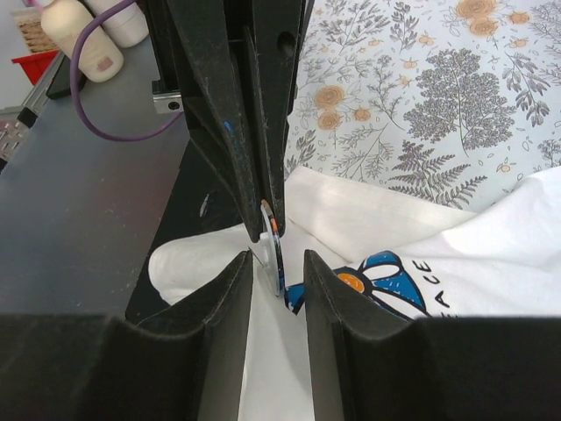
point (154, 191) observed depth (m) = 0.450
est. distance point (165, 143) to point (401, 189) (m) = 0.333
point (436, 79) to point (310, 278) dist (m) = 0.375
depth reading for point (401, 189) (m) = 0.342
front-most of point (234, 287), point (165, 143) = point (234, 287)
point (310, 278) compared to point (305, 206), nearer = point (310, 278)
